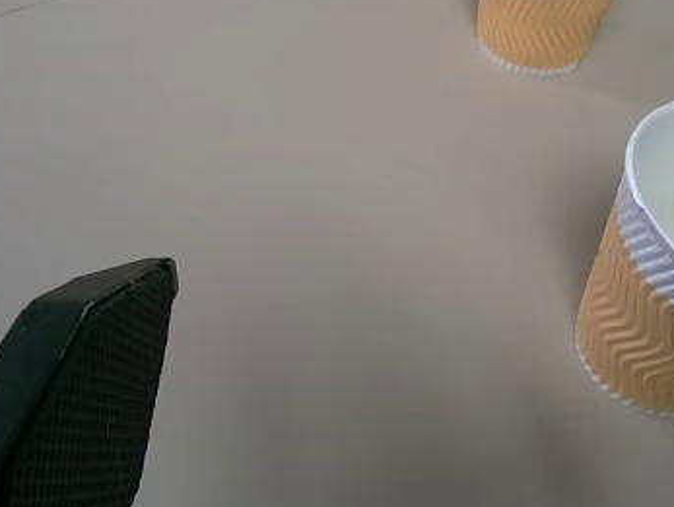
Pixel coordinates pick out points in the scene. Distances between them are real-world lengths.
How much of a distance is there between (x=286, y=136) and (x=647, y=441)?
6.58 inches

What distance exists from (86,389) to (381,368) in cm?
16.7

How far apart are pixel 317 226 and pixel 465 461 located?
3.78 inches

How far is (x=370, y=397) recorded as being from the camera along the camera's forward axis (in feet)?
0.747

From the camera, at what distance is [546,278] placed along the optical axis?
0.259 m

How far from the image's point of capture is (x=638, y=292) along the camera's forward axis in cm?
19.9

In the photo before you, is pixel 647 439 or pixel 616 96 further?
pixel 616 96

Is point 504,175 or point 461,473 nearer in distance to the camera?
point 461,473

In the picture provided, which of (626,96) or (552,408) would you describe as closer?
(552,408)

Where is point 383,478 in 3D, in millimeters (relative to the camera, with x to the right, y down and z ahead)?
(13, 61, 210)

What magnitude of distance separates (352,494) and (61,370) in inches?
5.86

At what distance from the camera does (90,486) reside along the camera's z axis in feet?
0.245

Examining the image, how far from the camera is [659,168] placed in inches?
8.57

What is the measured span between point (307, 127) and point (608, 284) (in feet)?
0.450

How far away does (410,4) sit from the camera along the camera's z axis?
355 millimetres

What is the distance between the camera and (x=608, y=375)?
0.231 metres

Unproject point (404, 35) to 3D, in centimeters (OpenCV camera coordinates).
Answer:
(3.1, -9.8, 34.0)

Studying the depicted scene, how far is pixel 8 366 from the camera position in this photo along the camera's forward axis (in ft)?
0.229

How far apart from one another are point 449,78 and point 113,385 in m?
0.268

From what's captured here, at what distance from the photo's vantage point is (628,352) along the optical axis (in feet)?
0.710

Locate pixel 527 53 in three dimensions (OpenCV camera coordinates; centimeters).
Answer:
(8.1, -8.6, 32.1)
